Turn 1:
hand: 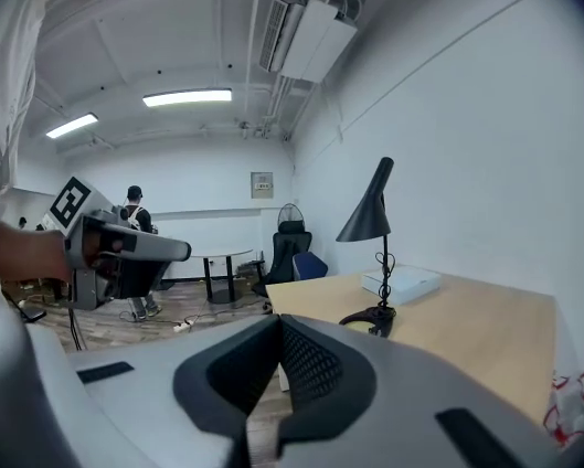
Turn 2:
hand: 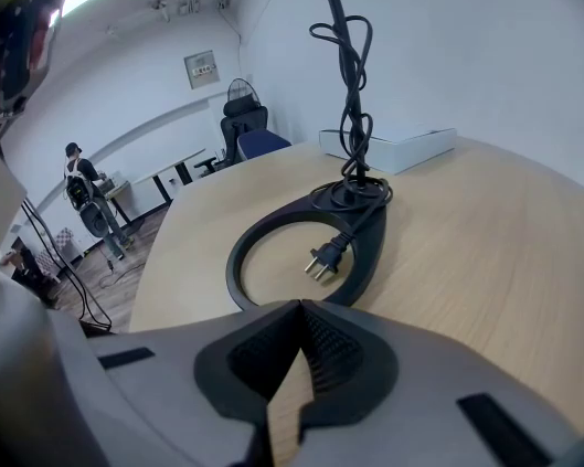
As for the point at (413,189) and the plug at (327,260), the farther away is the point at (413,189).
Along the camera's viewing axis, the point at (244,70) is 1.85 m out.
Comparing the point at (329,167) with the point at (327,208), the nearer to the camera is the point at (327,208).
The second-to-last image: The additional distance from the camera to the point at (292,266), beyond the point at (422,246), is 0.77 m.
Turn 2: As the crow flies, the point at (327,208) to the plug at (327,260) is 0.07 m.
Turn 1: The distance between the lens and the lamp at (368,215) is 0.40 m.
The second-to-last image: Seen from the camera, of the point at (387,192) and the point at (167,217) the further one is the point at (167,217).
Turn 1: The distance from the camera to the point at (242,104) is 2.26 m.
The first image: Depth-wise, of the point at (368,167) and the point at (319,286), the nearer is the point at (319,286).
